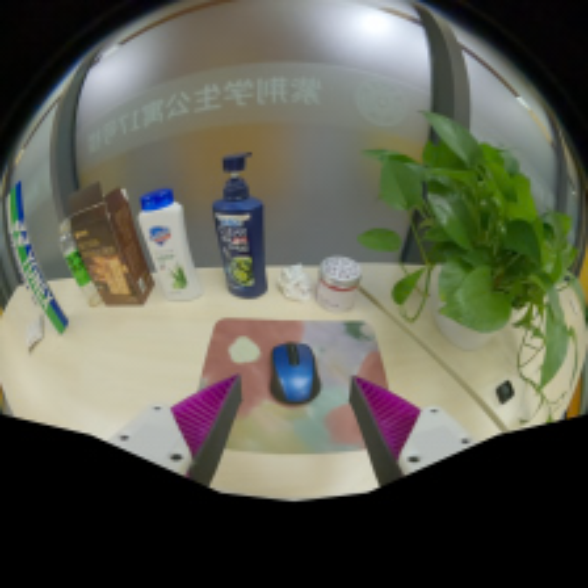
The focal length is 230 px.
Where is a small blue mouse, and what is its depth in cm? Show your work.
Pixel: (295, 376)
Endpoints: (274, 374), (316, 374)
Size in the image = 316 − 274 = 42 px
Real size ≈ 5.0 cm
Depth = focal length × real size ÷ size in the image = 230 × 5.0 ÷ 42 = 27.4 cm
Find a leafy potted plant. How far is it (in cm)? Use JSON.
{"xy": [468, 190], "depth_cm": 19.3}
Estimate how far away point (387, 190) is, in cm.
27.4
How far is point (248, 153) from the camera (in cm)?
28.1
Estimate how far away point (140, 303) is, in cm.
37.5
